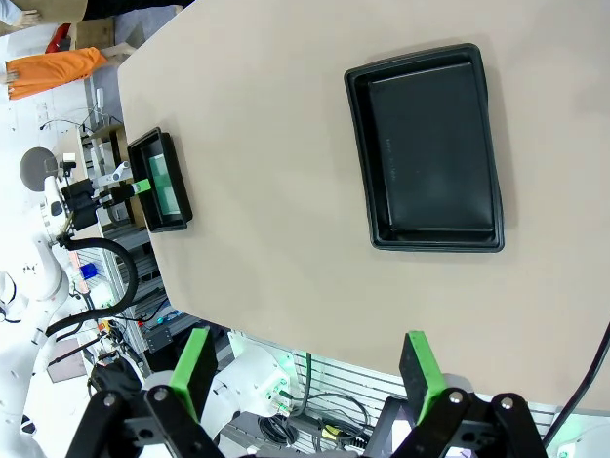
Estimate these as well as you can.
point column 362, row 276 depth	43 centimetres
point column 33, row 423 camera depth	166 centimetres
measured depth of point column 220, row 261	61 centimetres
